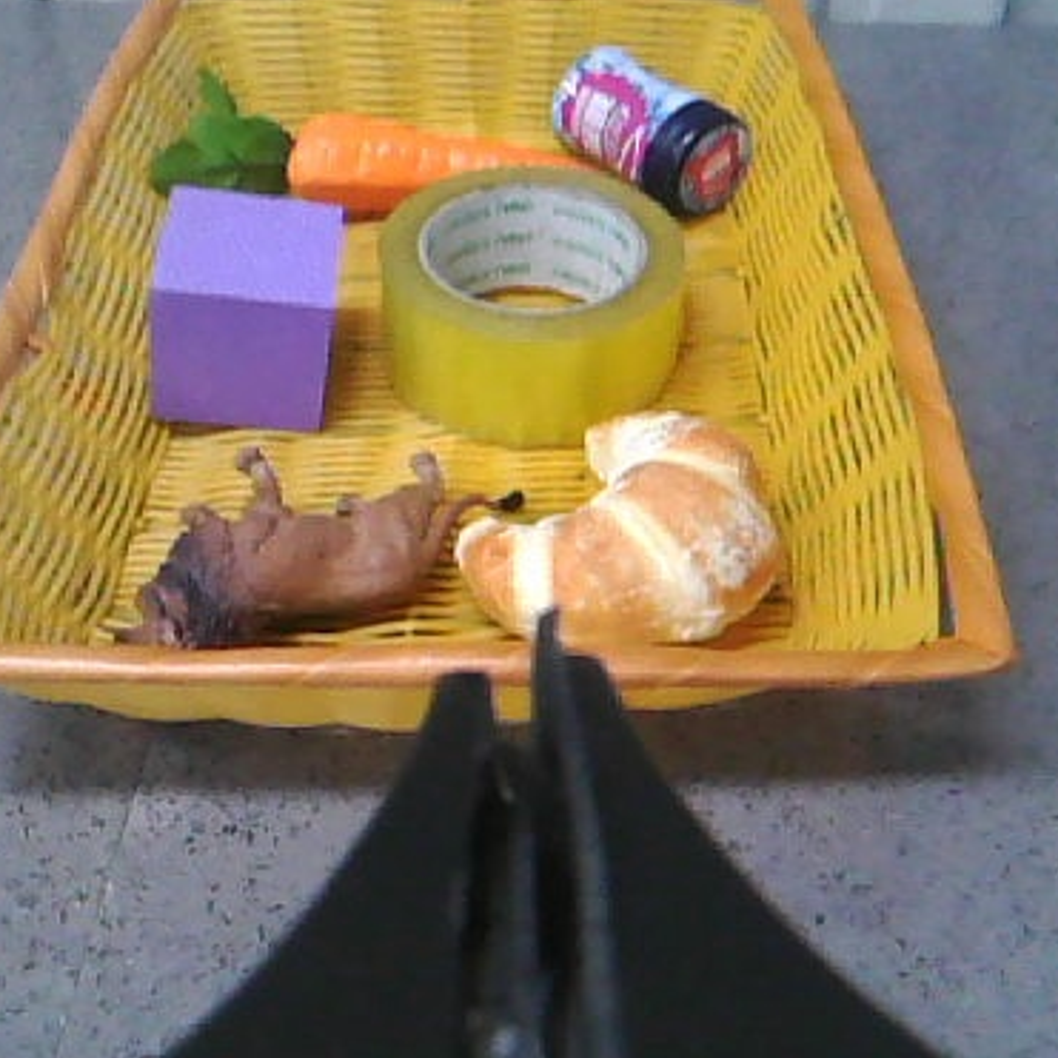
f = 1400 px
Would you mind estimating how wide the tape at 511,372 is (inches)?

4.0 inches.

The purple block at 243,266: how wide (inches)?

2.2 inches.

